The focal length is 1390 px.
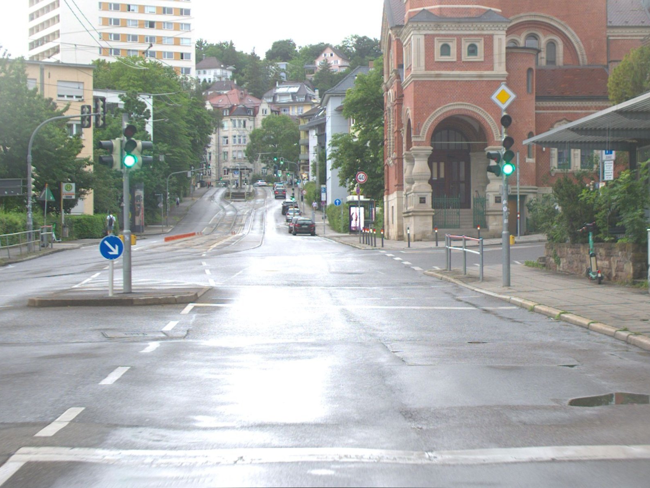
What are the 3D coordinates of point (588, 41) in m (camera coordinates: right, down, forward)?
(14.25, -10.87, 75.30)

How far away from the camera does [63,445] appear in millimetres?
8932

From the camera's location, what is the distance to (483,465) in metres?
8.33

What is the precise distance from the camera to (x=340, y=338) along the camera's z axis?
1677 cm

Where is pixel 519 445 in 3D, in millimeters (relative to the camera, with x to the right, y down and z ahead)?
(1265, 1304, 9074)

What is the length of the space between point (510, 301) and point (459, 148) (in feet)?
152

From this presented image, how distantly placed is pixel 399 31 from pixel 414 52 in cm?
458

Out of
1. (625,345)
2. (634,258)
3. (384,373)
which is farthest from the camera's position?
(634,258)

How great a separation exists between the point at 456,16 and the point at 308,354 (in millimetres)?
53598

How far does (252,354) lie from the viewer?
50.1 ft

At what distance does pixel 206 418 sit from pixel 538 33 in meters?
67.3

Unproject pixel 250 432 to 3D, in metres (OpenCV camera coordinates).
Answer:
(-0.52, 1.30, 9.67)

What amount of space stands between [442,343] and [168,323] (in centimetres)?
470

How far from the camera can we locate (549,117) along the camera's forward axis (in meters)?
71.1

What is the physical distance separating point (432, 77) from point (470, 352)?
52245 millimetres

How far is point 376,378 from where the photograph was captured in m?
12.7

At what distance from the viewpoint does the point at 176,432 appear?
9555 millimetres

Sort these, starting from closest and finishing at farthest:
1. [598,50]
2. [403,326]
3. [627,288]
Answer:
[403,326] < [627,288] < [598,50]

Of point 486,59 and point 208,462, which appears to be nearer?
point 208,462

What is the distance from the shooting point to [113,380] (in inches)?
496

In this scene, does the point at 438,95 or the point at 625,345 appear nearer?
the point at 625,345

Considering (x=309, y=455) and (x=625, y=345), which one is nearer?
(x=309, y=455)

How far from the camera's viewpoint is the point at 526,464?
8.44m
